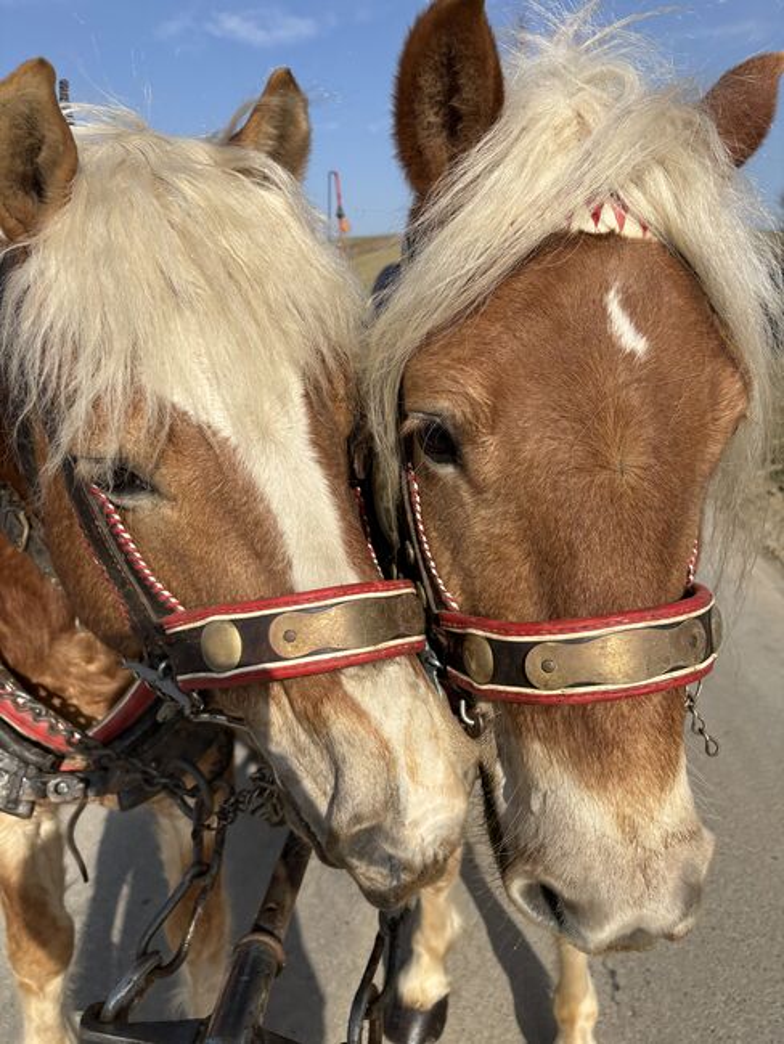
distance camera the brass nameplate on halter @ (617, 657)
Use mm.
781 millimetres

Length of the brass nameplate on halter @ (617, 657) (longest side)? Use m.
0.135 metres

